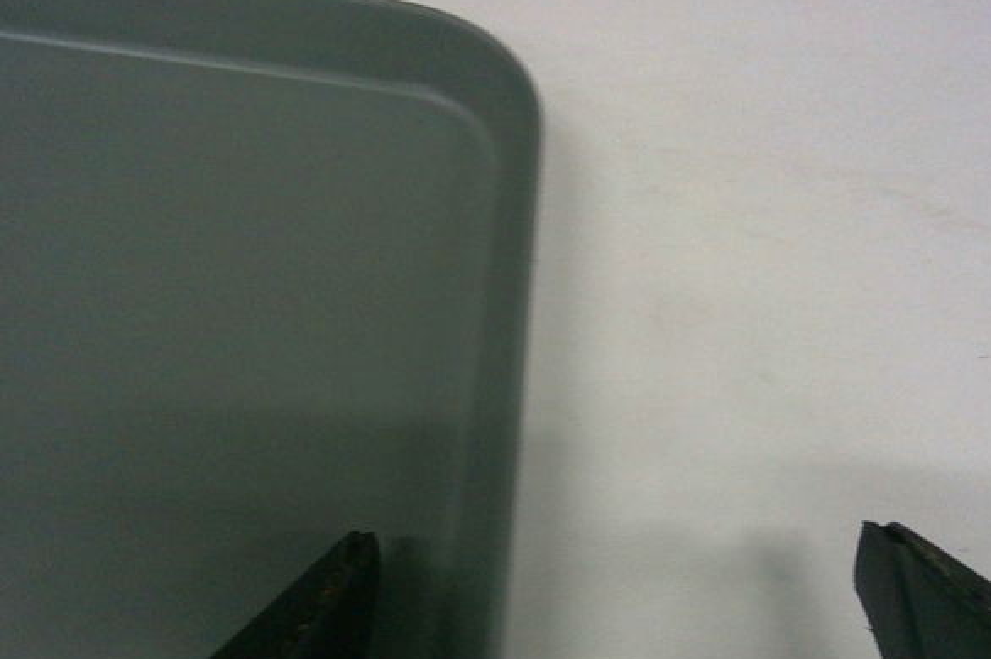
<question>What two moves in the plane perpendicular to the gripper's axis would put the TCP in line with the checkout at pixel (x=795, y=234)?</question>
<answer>right by 4.6 centimetres; up by 2.4 centimetres</answer>
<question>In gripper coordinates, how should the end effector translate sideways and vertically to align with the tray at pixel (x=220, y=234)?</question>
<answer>left by 7.5 centimetres; up by 3.2 centimetres</answer>
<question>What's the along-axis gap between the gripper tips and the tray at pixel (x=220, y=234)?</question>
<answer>5.3 centimetres</answer>
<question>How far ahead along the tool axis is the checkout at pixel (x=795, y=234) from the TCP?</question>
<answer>8.2 centimetres</answer>
